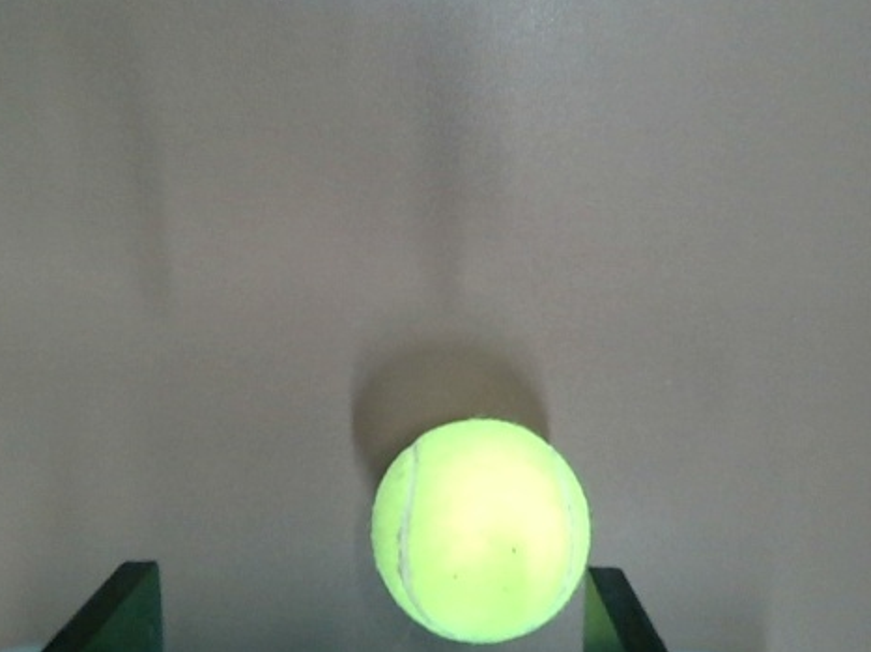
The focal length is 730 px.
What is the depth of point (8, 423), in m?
0.243
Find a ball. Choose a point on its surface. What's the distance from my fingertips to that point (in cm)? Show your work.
Where the fingertips would meet: pixel (379, 583), depth ≈ 16.4 cm
Ball: pixel (481, 529), depth ≈ 18.9 cm
Ahead = object depth − fingertip depth = 18.9 − 16.4 = 2.5 cm
Right of the fingertips ≈ 2.5 cm
Down from the fingertips ≈ -0.5 cm
Total distance = √(ahead² + right² + down²) = √(2.5² + 2.5² + (-0.5)²) = 3.6 cm
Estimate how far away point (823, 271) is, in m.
0.247
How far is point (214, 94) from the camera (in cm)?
22.7
